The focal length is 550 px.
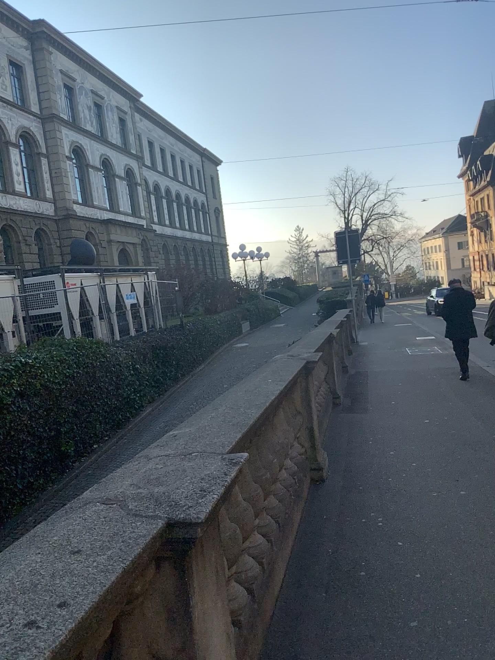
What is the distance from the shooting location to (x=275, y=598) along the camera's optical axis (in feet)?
9.16

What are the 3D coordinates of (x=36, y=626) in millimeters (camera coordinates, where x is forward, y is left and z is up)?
(907, 349, -504)

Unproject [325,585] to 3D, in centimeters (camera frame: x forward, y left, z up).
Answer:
(293, -42, -141)

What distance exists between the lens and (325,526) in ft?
12.1

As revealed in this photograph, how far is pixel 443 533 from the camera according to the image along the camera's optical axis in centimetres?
344

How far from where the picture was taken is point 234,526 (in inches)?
79.9

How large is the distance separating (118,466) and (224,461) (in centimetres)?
35

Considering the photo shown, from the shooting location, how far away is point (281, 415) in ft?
12.5

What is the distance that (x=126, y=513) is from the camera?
1.35m

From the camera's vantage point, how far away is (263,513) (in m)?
2.91

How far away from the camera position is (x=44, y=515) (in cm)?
138

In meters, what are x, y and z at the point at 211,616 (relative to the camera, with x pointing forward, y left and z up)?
(1.66, 0.11, -0.89)

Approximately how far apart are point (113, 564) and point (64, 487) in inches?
25.4

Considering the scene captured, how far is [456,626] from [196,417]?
5.14ft

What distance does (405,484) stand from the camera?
170 inches
